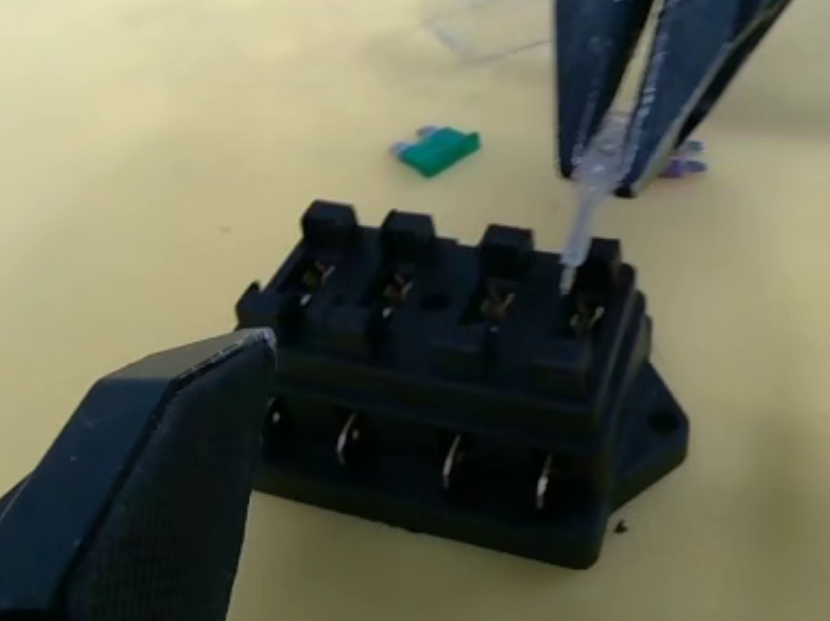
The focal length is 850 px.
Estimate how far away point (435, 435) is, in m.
0.134
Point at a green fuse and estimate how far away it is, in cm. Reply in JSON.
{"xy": [437, 145], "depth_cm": 21.9}
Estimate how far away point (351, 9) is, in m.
0.297
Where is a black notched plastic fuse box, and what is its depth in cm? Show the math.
Position in the image: (456, 400)
Opposite edges: (440, 533), (481, 241)
Apparent size = √((481 - 440)² + (533 - 241)²) = 295 px
Real size ≈ 4.8 cm
Distance = focal length × real size / apparent size = 850 × 4.8 / 295 = 13.8 cm
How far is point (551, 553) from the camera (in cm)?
13.1
